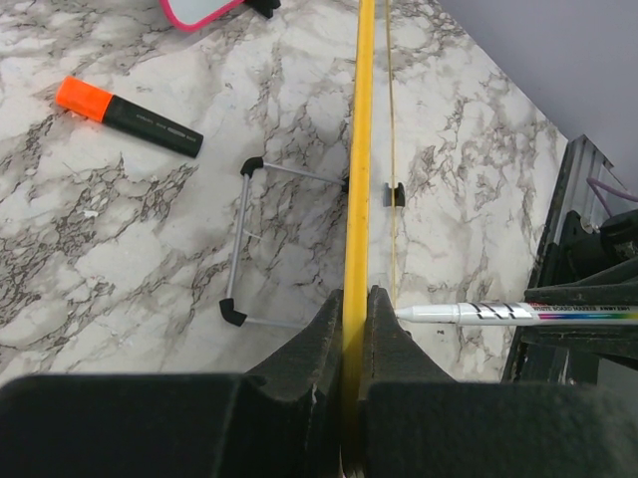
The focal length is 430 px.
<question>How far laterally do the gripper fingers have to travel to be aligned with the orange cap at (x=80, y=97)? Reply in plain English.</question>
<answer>To be in line with the orange cap at (x=80, y=97), the fingertips should slide 8.6 inches to the left.</answer>
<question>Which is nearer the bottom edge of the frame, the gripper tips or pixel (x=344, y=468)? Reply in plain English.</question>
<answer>Pixel (x=344, y=468) is closer to the bottom edge than the gripper tips.</answer>
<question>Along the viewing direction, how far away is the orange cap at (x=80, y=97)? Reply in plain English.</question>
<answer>The scene depth at the orange cap at (x=80, y=97) is 12.8 inches.</answer>
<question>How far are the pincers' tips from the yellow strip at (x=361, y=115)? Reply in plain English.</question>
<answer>Straight-line range from the fingertips to the yellow strip at (x=361, y=115): 2.4 inches.</answer>
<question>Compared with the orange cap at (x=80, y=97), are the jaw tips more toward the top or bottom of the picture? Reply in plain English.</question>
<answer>The jaw tips are closer to the bottom edge than the orange cap at (x=80, y=97).</answer>
